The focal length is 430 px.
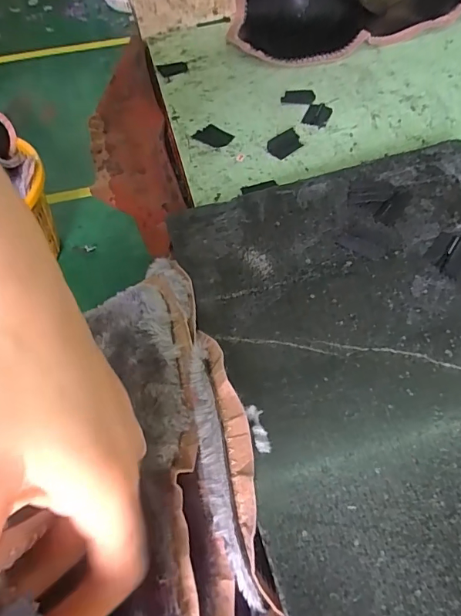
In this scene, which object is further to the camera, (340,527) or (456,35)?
(456,35)

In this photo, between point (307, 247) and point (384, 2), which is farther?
point (384, 2)

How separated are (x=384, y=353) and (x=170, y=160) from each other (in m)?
0.311

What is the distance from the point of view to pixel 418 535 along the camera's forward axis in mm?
239

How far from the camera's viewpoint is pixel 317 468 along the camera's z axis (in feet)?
0.864

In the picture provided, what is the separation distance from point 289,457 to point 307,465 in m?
0.012

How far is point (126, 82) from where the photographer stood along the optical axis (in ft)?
1.851

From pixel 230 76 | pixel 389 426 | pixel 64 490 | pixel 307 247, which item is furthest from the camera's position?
pixel 230 76

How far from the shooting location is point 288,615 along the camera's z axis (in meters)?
0.225

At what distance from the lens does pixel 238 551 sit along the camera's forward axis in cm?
25.1

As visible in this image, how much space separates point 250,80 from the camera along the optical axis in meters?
0.531

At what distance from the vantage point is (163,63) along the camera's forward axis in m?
0.565

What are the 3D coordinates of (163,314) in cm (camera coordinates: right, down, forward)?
(-4.9, 0.5, 31.2)

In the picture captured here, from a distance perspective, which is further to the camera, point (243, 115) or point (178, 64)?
point (178, 64)

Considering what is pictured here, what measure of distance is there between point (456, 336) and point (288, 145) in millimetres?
269

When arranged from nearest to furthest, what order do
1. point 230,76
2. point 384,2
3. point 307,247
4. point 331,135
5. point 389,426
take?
point 389,426 < point 307,247 < point 331,135 < point 230,76 < point 384,2

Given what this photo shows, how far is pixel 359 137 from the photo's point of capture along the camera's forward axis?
1.523 ft

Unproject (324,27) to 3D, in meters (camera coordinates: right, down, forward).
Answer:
(0.128, -0.383, 0.580)

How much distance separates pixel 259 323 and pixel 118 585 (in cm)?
19.2

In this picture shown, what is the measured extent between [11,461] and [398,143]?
46.0 cm

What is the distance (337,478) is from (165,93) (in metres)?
0.483

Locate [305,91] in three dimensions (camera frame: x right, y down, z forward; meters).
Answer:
(0.091, -0.260, 0.511)

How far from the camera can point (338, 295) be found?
329 millimetres
